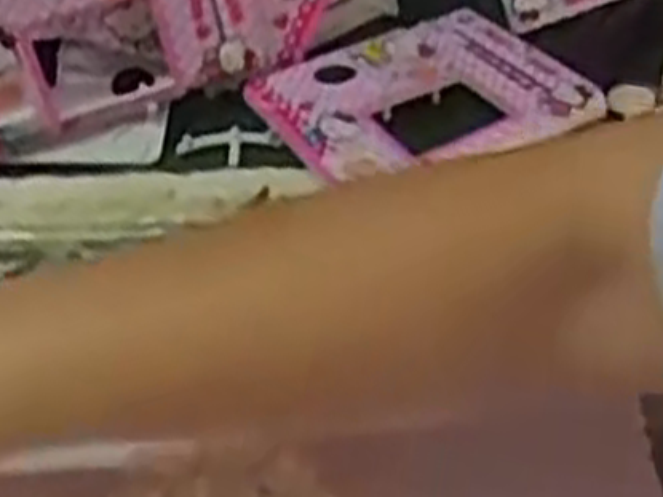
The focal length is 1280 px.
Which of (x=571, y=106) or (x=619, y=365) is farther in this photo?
(x=571, y=106)

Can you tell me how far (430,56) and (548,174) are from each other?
30.0 cm

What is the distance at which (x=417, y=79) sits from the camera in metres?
0.63

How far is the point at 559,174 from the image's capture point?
36.3cm

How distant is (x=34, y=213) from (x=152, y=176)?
5.5cm

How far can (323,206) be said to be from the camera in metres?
0.37

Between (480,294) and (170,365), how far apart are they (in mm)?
95

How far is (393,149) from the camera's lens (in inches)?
23.16

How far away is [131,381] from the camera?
0.39 metres

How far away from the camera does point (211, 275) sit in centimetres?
37.7

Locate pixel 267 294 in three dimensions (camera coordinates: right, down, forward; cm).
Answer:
(-1.8, 1.3, 37.3)

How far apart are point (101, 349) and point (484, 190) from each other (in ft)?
0.40

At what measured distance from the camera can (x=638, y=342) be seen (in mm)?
368

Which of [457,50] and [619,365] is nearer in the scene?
[619,365]

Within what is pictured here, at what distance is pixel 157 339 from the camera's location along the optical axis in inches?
14.97

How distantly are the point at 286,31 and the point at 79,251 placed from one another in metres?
0.16

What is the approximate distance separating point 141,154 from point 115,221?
0.192ft

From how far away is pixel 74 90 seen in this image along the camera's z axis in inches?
25.13

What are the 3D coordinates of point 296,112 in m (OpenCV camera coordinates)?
(-0.016, -0.065, 0.613)

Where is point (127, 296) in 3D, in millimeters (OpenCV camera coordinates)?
(-60, 14, 382)
